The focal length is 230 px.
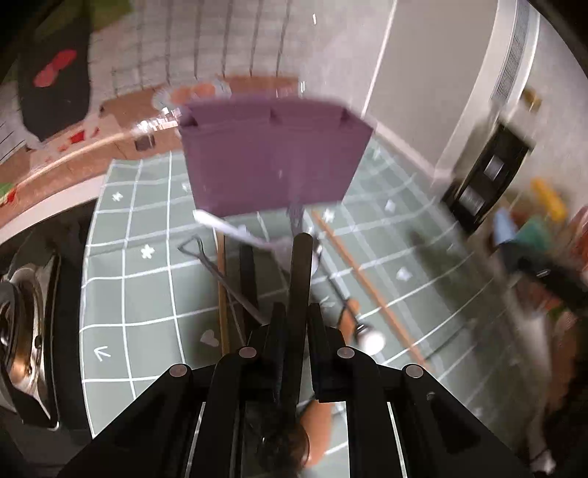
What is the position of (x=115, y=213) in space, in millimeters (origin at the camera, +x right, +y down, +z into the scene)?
(-207, -40, 197)

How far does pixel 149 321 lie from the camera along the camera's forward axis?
5.71 inches

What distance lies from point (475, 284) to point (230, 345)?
279mm

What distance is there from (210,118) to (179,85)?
11.9cm

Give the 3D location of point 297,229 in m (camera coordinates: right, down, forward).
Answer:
(0.002, -0.019, 0.226)

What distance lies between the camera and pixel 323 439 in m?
0.109

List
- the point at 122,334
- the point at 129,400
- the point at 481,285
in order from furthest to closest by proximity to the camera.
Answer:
1. the point at 481,285
2. the point at 122,334
3. the point at 129,400

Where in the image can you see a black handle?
(299, 272)

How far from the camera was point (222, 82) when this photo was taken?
0.248m

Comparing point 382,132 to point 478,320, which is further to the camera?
point 382,132

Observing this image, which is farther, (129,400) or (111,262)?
(111,262)

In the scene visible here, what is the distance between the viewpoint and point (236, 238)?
8.19 inches

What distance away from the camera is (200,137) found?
0.486 ft

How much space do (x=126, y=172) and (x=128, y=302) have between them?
8.03 inches

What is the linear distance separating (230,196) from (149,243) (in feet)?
0.307

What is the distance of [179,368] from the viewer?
0.213ft

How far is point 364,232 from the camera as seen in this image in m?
0.240

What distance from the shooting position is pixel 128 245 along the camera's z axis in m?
0.180
